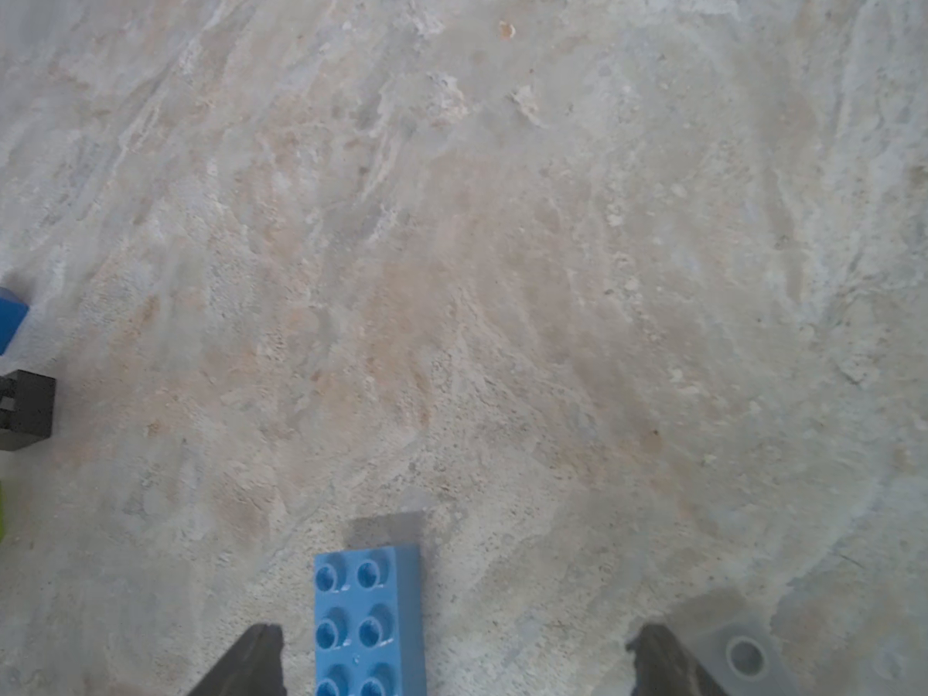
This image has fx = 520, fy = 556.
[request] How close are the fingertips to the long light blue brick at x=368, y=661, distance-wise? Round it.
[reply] Approximately 9 centimeters.
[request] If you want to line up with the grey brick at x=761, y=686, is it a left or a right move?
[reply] Right, judging by the image.
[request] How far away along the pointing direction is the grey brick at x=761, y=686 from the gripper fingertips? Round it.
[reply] I'd say 2 centimeters.
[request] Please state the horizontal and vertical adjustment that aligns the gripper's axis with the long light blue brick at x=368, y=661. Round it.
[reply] You'd move 3 centimeters to the left and 7 centimeters down.
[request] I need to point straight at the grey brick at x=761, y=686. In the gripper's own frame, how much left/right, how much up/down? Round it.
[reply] The alignment correction needed for the grey brick at x=761, y=686 in the gripper's frame is 8 centimeters to the right and 4 centimeters down.
